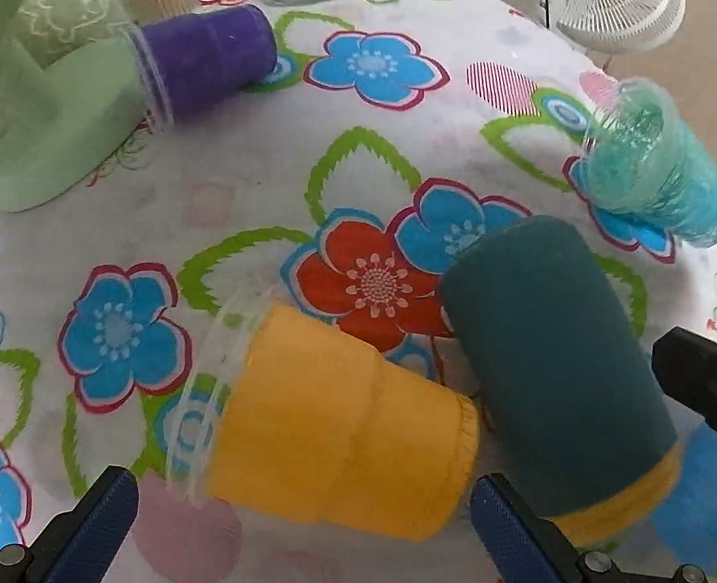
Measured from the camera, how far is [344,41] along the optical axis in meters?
0.247

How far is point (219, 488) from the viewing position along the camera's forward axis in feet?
0.312

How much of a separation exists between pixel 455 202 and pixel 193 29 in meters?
0.166

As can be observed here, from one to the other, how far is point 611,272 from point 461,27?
8.31 inches

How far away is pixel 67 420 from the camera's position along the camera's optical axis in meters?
0.153

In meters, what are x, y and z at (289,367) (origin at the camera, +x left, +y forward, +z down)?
(0.018, 0.101, 0.020)

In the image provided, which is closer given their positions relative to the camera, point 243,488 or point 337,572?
point 243,488

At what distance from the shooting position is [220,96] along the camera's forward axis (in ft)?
0.698

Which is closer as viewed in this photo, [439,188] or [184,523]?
[184,523]

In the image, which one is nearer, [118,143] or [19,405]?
[19,405]

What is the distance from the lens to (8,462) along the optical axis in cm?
14.3

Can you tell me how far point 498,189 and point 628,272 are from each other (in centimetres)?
8.4

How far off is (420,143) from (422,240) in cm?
6.1

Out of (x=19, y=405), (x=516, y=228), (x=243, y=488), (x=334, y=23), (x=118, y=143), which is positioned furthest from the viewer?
(x=334, y=23)

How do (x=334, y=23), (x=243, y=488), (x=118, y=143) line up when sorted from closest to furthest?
(x=243, y=488)
(x=118, y=143)
(x=334, y=23)

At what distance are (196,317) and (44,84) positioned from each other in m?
0.219

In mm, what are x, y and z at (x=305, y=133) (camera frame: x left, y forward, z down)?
(27, 212, -89)

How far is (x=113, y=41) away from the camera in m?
0.242

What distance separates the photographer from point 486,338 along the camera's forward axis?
5.12 inches

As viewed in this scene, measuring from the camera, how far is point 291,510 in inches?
3.91

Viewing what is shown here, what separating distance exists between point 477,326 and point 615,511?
0.257 feet

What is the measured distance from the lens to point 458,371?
0.537 ft

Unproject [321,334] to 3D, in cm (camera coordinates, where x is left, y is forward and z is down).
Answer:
(1.0, 11.5, 1.2)
